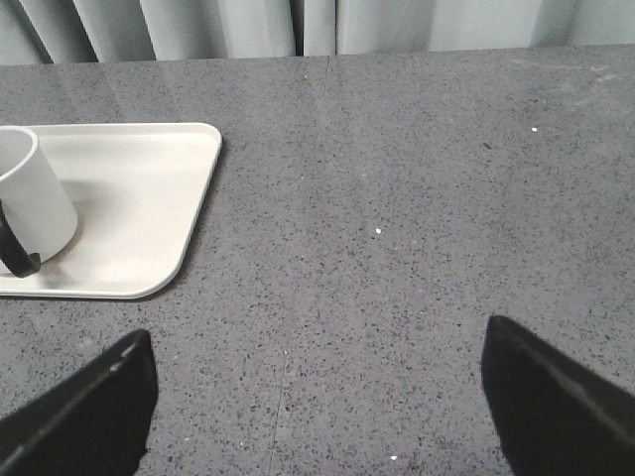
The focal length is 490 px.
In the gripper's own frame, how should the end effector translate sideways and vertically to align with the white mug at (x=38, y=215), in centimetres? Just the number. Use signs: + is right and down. (-22.5, 5.8)
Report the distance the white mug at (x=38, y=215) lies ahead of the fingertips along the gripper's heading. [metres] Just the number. 0.270
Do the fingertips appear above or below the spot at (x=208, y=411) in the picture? above
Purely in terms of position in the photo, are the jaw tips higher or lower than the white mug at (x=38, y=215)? lower
